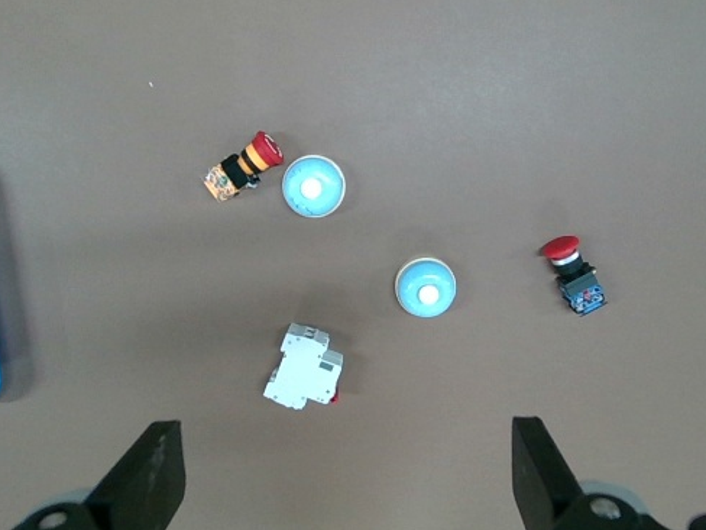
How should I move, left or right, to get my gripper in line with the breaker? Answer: Relative to my fingers, the breaker is on my left.
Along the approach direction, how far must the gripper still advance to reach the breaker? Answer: In the pointing direction, the distance still to close between the jaws and the breaker is 395 mm.
